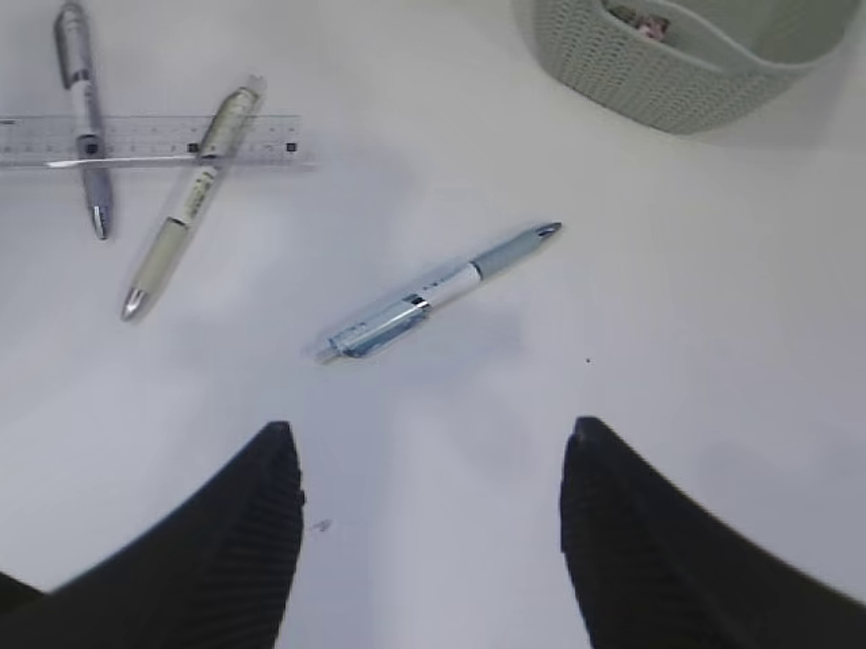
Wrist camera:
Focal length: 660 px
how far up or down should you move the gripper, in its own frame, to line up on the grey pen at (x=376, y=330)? down 7.8 cm
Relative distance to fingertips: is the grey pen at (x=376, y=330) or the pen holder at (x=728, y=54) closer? the grey pen
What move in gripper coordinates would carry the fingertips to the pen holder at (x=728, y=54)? right 13.9 cm, up 4.9 cm, forward 21.5 cm
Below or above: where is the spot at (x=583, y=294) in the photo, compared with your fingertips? above
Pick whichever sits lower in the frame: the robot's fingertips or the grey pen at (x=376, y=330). the robot's fingertips
